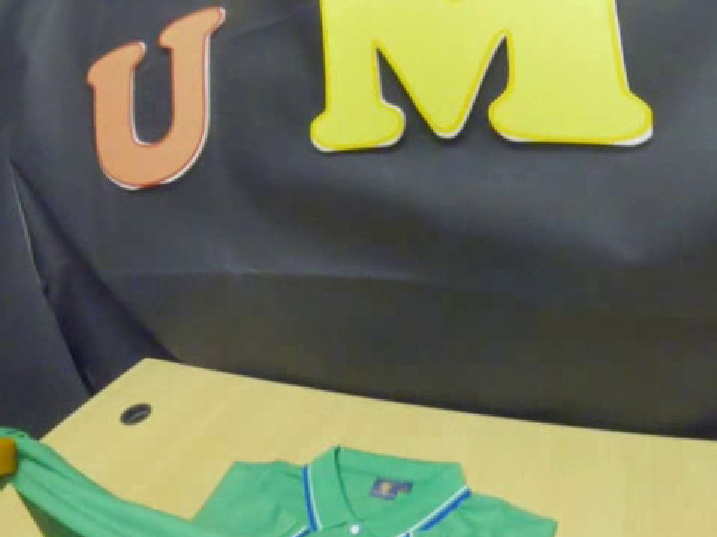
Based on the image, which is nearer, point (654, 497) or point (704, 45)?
point (704, 45)

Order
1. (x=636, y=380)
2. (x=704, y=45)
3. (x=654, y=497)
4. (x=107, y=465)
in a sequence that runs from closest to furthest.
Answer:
(x=704, y=45), (x=654, y=497), (x=636, y=380), (x=107, y=465)

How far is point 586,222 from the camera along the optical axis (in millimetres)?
404

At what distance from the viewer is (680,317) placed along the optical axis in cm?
38.3

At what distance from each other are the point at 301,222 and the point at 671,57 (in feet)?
1.431

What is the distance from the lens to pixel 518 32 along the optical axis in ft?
1.249

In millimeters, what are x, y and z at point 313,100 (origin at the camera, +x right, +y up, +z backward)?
(-56, 215, -508)

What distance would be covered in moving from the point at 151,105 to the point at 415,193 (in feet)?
1.422

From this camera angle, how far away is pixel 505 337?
1.611 feet

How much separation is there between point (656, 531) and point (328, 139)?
56.1 cm

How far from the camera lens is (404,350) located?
1.843 ft

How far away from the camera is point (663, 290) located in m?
0.383

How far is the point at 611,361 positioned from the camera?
1.436 feet

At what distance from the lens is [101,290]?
80.7 cm

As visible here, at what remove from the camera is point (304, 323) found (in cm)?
61.9

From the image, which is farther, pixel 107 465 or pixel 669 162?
pixel 107 465

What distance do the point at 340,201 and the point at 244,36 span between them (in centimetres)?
28.2

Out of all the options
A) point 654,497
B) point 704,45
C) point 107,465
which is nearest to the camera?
point 704,45

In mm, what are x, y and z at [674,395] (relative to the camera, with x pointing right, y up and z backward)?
(337, -142, -413)

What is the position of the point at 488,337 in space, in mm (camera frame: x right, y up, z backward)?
(141, -83, -501)

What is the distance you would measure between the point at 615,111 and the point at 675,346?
0.879ft

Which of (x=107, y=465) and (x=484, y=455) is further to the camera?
(x=107, y=465)

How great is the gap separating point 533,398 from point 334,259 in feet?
0.970
